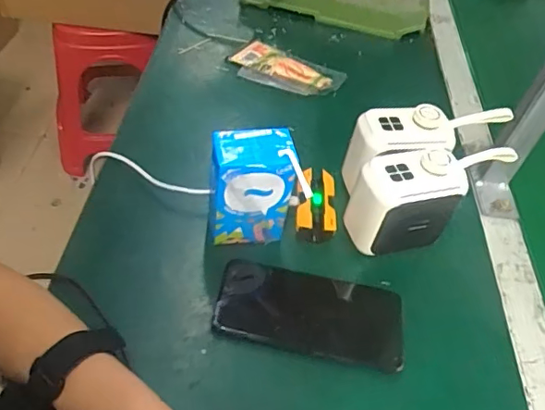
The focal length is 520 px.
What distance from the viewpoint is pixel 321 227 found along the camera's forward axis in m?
0.494

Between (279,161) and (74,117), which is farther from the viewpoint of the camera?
(74,117)

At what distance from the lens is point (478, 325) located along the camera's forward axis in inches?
18.01

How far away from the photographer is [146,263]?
0.462 meters

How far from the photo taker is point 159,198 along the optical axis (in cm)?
50.4

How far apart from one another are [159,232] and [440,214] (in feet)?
0.843

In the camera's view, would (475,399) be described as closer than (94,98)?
Yes

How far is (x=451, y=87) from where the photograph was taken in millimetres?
713

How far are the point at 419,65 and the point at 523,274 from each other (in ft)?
1.184

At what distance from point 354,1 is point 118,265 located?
1.834ft

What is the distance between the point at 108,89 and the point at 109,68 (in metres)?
0.107

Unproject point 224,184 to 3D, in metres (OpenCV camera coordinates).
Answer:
(-0.040, -0.017, 0.419)

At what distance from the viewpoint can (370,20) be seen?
79.1 centimetres

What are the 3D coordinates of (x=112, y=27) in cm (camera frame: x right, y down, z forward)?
(-41.5, -46.0, 130.6)

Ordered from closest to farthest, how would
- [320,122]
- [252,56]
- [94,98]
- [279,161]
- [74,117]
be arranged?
[279,161]
[320,122]
[252,56]
[74,117]
[94,98]

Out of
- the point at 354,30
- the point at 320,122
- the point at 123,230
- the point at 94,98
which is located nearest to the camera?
the point at 123,230

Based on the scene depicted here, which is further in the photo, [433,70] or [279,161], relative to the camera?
[433,70]

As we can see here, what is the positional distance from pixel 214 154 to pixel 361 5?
49.3cm

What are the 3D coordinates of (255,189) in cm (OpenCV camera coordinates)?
(-1.4, -1.3, 43.2)

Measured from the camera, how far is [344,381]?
1.350 ft

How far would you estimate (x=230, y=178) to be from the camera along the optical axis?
1.361 feet

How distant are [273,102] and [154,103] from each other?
0.149 metres

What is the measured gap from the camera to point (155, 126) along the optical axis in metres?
0.602
